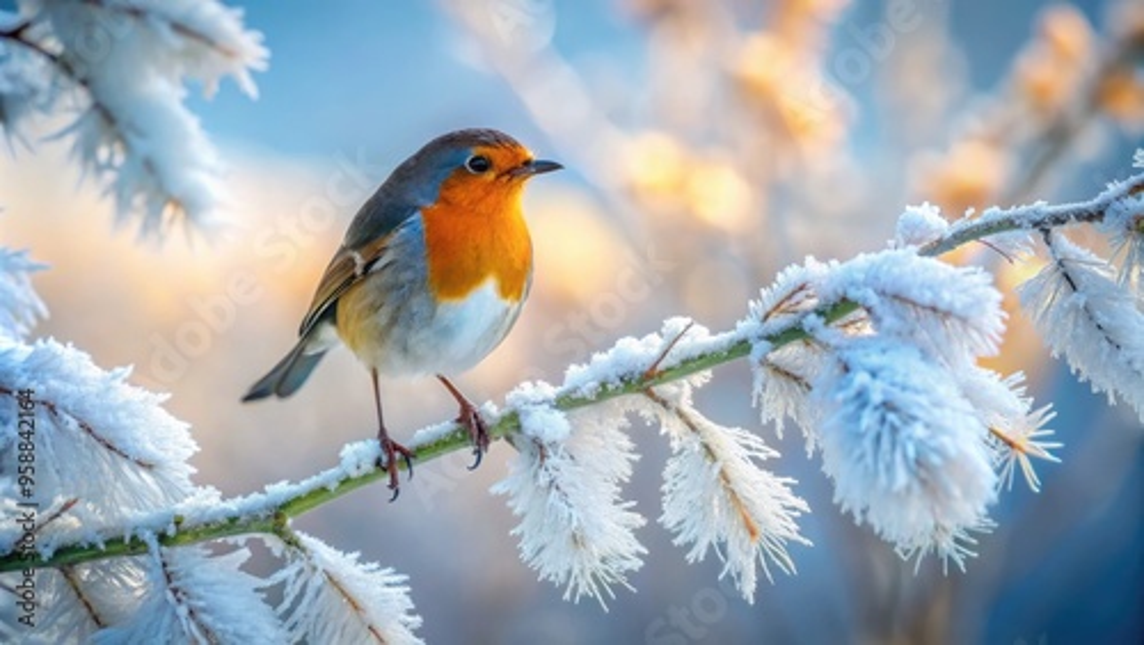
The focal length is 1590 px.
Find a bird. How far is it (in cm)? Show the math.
Position in the image: (426, 275)
Endpoints: (289, 394), (509, 138)
Size in the image = √((509 − 289)² + (394 − 138)²) = 338 px
Real size ≈ 12.0 cm
Depth = focal length × real size ÷ size in the image = 1590 × 12.0 ÷ 338 = 56.4 cm
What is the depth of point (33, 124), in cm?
41.3
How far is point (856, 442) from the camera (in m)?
0.33
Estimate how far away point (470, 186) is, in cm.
55.3
